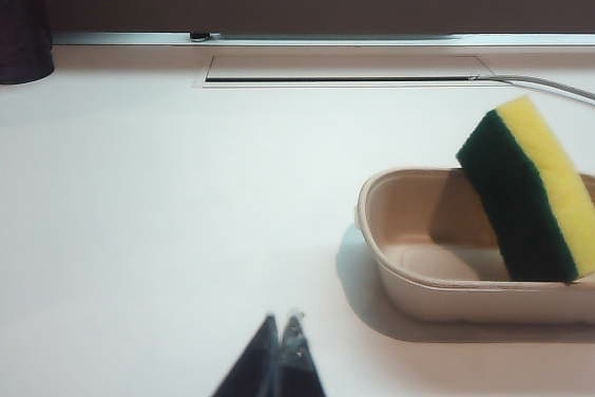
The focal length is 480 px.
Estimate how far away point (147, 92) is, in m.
0.551
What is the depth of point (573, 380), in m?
0.253
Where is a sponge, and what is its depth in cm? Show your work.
Position in the image: (517, 197)
Endpoints: (488, 111), (572, 282)
Span in the image = √((572 - 488)² + (282 - 111)²) = 191 px
Real span ≈ 10.3 cm
Depth = focal length · real span / span in the image = 480 · 10.3 / 191 = 25.9 cm
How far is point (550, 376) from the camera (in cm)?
25.5
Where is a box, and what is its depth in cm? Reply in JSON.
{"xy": [404, 256], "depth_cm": 33.0}
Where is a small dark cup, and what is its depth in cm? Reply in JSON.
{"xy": [16, 35], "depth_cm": 54.7}
